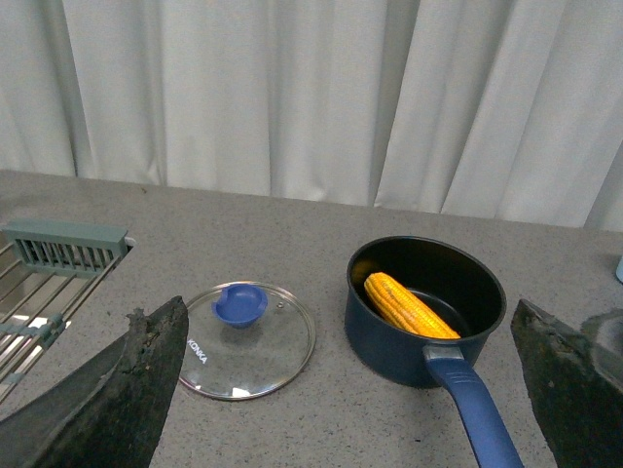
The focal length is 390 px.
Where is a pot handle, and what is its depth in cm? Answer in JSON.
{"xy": [453, 372], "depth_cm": 31.9}
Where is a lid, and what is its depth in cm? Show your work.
Location: (256, 351)
Edges: (243, 398), (256, 282)
Apparent size = √((256 − 243)² + (398 − 282)²) = 117 px
Physical size ≈ 12.3 cm
Distance from the camera = focal length × physical size ÷ apparent size = 390 × 12.3 ÷ 117 = 41.0 cm
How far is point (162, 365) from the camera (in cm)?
8.3
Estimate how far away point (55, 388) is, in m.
0.07
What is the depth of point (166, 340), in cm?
8.3
